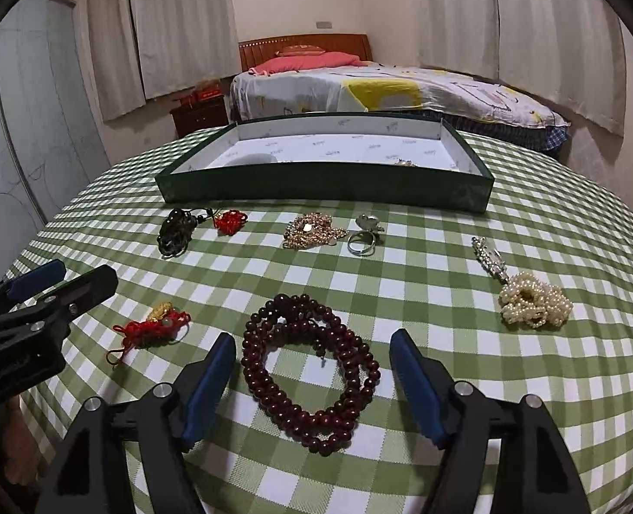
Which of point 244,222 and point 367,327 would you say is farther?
point 244,222

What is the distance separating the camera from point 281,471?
0.255 feet

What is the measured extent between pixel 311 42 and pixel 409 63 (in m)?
0.940

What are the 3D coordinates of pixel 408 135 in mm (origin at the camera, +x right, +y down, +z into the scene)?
(132, -177, 339)

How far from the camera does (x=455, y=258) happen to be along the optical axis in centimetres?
15.6

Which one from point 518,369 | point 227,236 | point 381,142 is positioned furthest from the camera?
point 381,142

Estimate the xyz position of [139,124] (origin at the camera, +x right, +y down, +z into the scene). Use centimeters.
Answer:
(-159.5, -123.7, 179.7)

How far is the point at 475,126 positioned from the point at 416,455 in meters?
0.893

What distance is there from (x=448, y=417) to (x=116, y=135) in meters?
2.791

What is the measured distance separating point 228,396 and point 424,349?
0.094 metres

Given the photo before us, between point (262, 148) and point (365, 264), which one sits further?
point (262, 148)

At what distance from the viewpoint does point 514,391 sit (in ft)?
0.285

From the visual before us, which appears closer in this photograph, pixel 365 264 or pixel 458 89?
pixel 365 264

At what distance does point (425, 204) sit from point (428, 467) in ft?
0.606

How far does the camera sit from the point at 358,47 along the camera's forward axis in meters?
2.093

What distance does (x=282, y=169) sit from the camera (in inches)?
8.10

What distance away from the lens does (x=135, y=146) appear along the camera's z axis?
6.257ft

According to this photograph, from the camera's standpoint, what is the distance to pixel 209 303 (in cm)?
14.7

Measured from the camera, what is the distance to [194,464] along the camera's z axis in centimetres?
7.8

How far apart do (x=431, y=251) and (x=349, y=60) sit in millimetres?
2281

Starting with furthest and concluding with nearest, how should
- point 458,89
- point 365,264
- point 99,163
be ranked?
point 99,163, point 458,89, point 365,264

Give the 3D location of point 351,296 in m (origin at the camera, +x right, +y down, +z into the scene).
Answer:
(0.019, 0.021, 0.143)

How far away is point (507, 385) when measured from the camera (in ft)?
0.297
